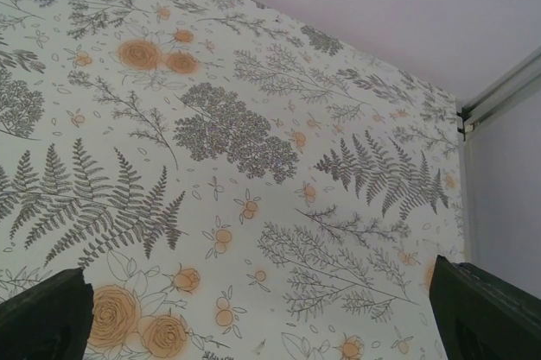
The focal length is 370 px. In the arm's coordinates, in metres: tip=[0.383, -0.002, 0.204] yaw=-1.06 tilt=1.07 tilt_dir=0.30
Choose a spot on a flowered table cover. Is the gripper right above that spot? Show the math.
Flowered table cover: at (167, 143)
Where the gripper would land: (172, 356)
Error right in the picture ≈ -0.028 m
Error up in the picture ≈ 0.163 m
Picture right, in the arm's axes = (cos(yaw), sin(yaw)) = (cos(-1.06), sin(-1.06)) = (0.489, -0.872)
Picture up, in the arm's axes = (-sin(yaw), cos(yaw)) = (0.872, 0.489)
Move = error right × picture right + error up × picture up = -0.028 × (0.489, -0.872) + 0.163 × (0.872, 0.489) = (0.128, 0.104) m
New position = tip + move = (0.383, -0.002) + (0.128, 0.104) = (0.511, 0.102) m
Distance to move = √(0.128² + 0.104²) = 0.165 m
Lined up (within 0.02 m)? 0.165 ≥ 0.02, so no
